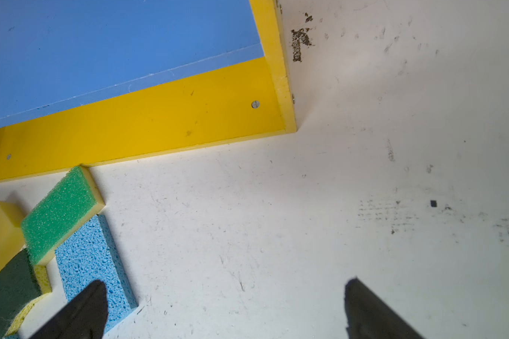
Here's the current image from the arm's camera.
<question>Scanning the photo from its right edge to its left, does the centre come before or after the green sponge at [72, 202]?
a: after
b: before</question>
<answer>b</answer>
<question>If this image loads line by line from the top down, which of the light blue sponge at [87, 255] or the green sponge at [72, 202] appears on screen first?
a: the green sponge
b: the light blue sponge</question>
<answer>a</answer>
